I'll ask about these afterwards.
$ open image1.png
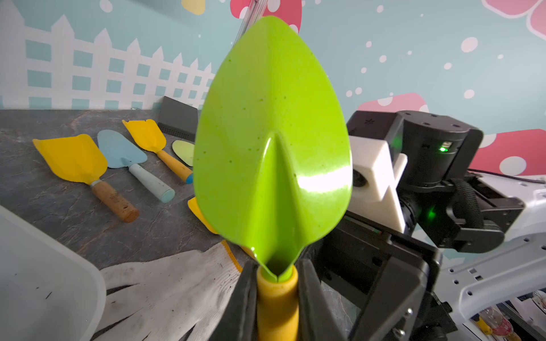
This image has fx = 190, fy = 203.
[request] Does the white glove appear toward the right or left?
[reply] left
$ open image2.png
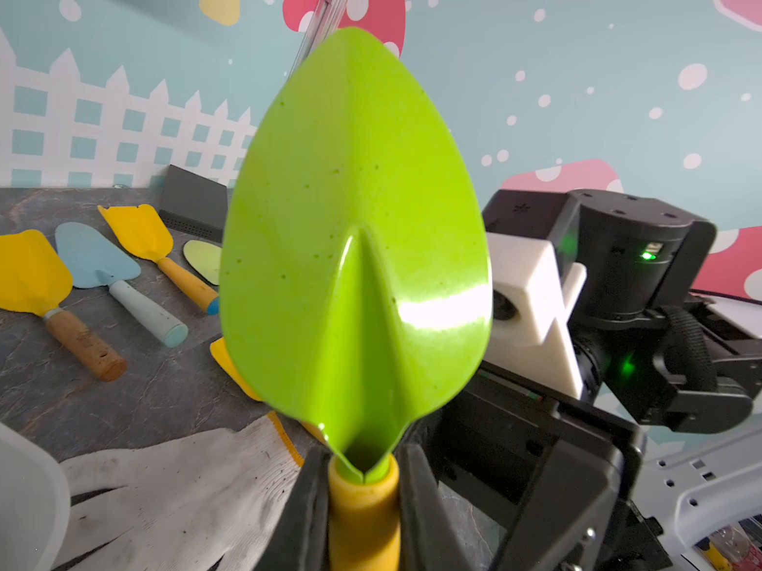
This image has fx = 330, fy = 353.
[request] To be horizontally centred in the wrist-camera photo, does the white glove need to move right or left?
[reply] right
